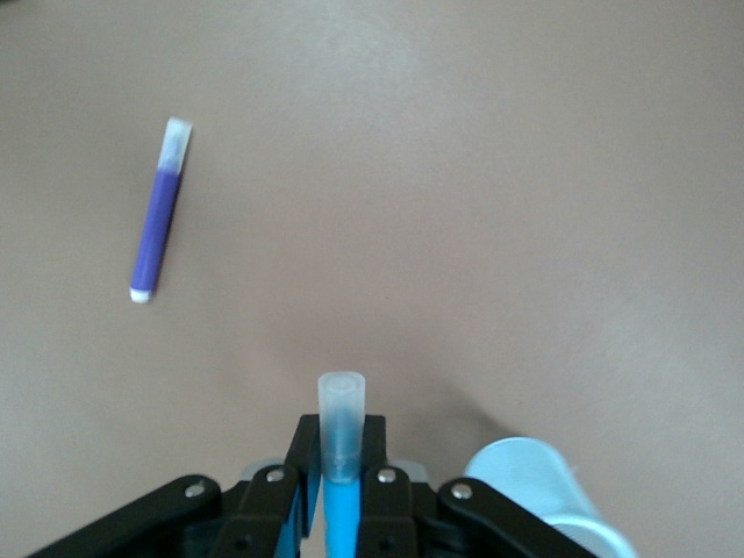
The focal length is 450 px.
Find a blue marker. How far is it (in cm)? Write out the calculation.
Location: (177, 130)
Edges: (139, 303), (180, 120)
Apparent span = √((180 − 139)² + (303 − 120)²) = 188 px
Physical span ≈ 13.5 cm
Distance = focal length × physical span / apparent span = 450 × 13.5 / 188 = 32.3 cm
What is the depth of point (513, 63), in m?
0.30
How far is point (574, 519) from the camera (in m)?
0.26
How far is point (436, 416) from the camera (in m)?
0.34
